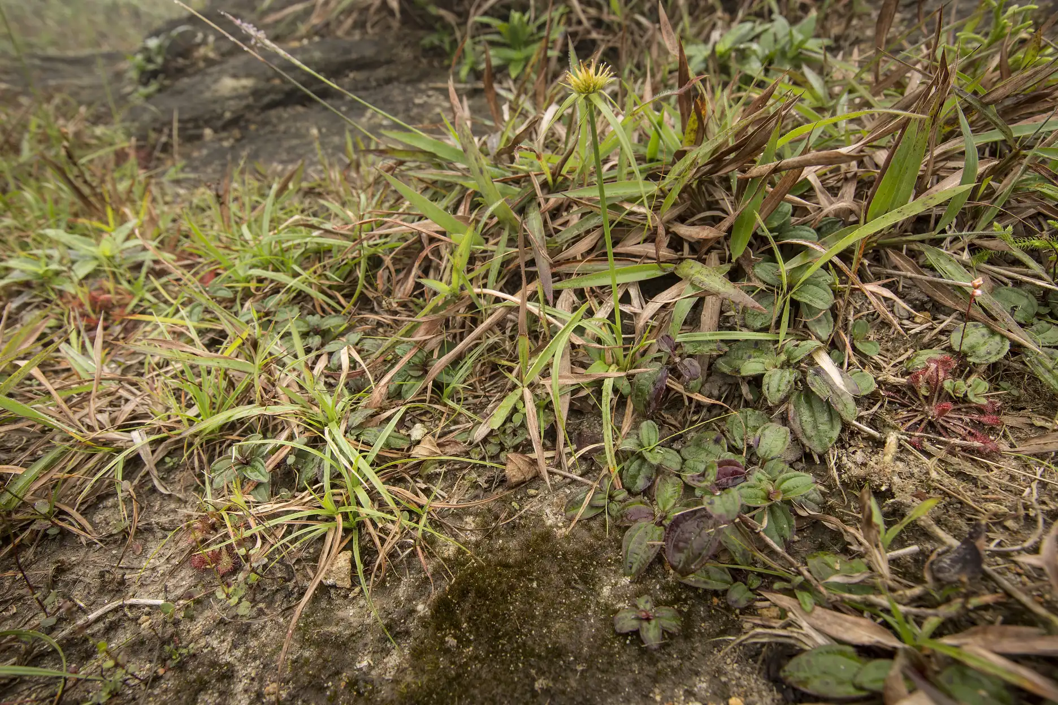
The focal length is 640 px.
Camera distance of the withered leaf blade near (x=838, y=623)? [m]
0.272 m
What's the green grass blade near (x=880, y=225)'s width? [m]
0.007 m
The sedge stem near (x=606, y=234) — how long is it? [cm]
13.4 cm
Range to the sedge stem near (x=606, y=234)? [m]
0.310 m
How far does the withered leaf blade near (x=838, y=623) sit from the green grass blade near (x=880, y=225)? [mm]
202 mm
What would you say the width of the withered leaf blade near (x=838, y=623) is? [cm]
1.1 cm
